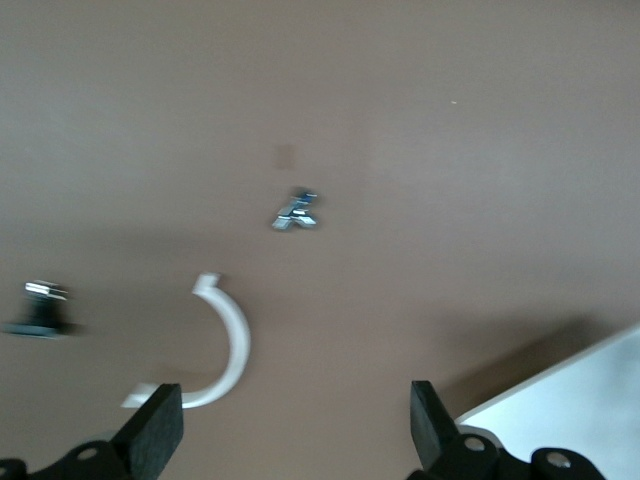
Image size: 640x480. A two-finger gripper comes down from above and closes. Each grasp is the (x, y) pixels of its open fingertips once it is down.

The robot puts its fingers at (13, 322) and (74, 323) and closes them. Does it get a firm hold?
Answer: Yes

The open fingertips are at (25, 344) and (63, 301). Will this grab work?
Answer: No

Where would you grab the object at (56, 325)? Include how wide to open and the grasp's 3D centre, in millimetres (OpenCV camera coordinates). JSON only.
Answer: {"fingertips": [[8, 327], [80, 326]], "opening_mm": 87, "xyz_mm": [-345, 102, 476]}

